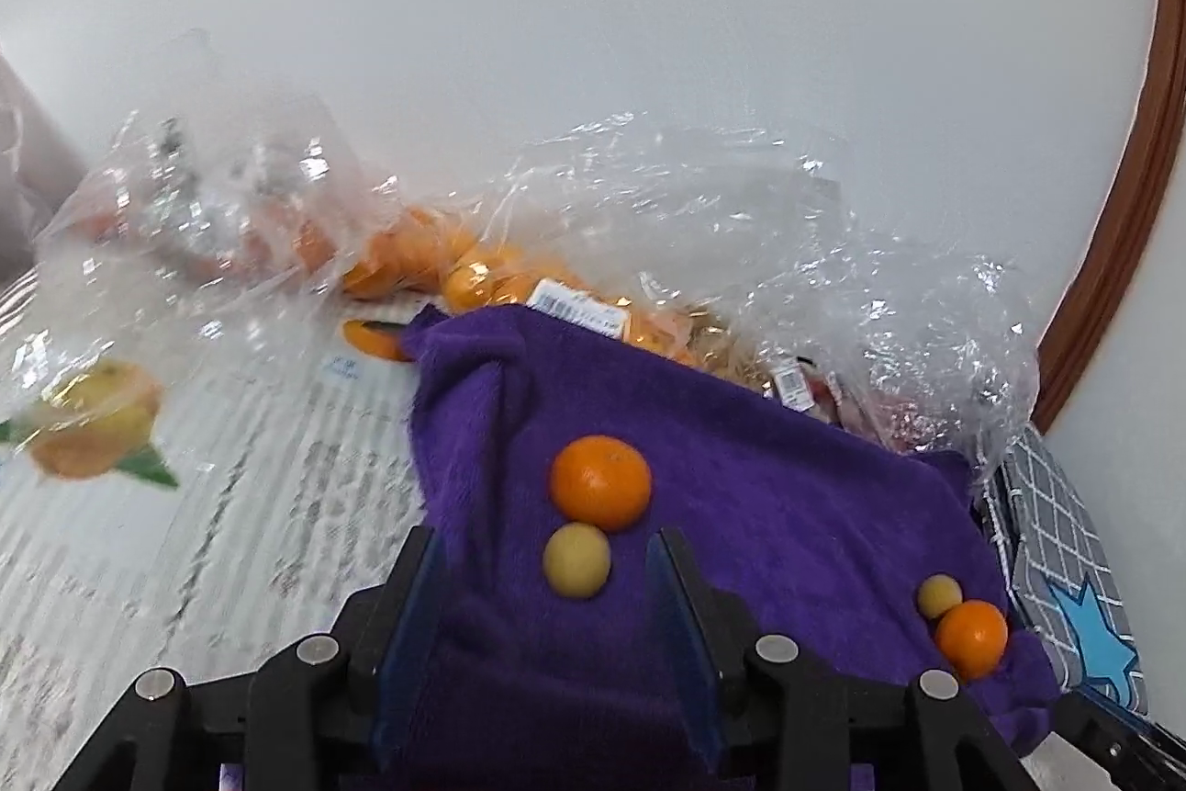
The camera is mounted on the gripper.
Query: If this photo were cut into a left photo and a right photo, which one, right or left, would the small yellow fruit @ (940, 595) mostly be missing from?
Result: left
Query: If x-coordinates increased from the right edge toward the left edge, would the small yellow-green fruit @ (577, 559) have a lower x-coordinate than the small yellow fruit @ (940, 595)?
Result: no
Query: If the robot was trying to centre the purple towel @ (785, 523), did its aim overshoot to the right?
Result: no
